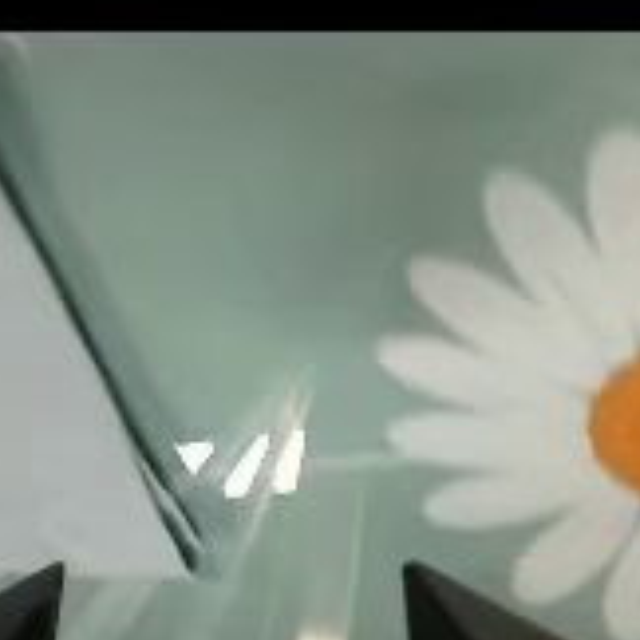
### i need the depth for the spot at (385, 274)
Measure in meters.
approx. 0.191 meters

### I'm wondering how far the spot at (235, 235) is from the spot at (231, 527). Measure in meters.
approx. 0.095 meters

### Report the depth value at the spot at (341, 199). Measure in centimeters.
approx. 18.5 centimeters

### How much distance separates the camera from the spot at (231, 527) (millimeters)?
approx. 253 millimeters

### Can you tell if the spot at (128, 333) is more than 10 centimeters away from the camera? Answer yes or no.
yes

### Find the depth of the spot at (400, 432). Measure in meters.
approx. 0.213 meters

